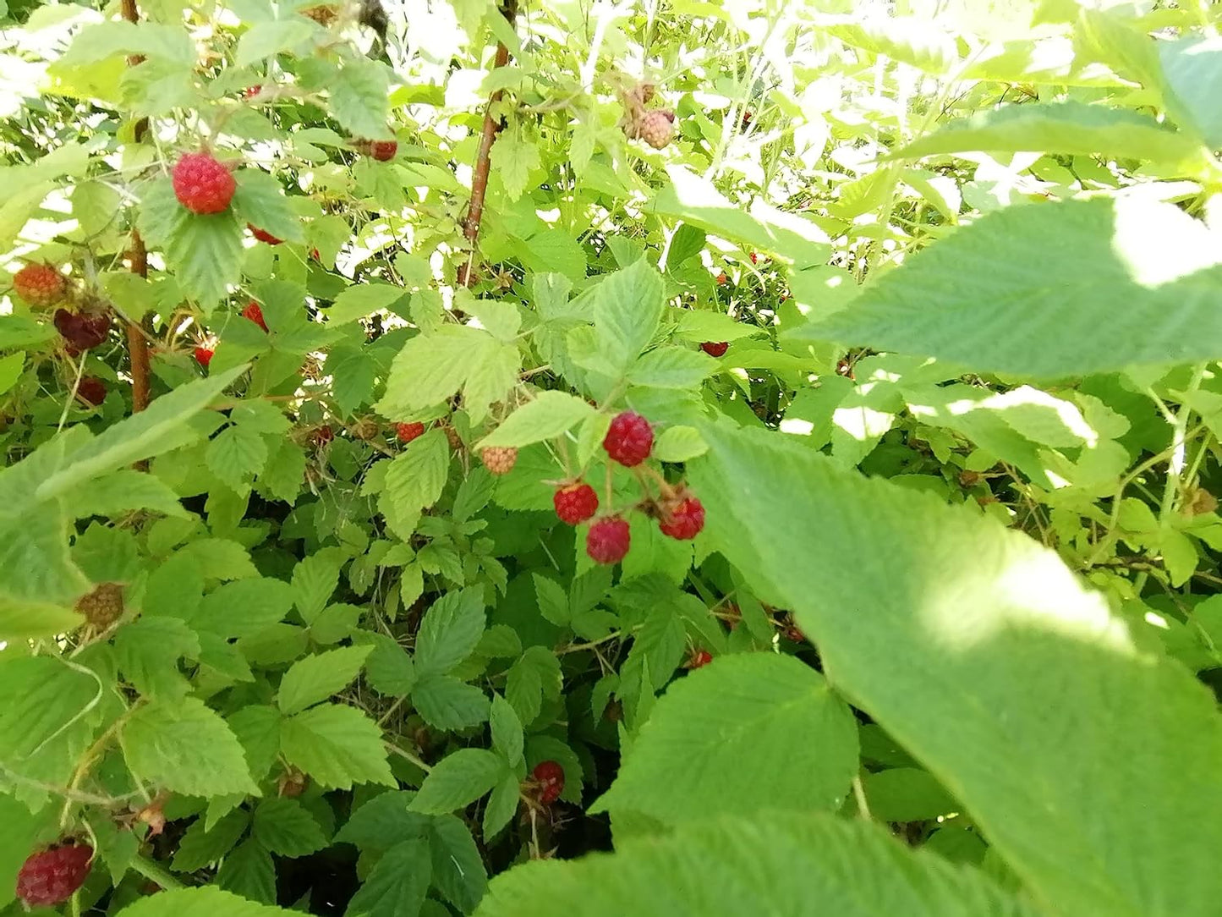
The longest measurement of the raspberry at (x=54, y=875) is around 0.018 meters.
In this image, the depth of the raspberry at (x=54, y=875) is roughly 0.181 meters.
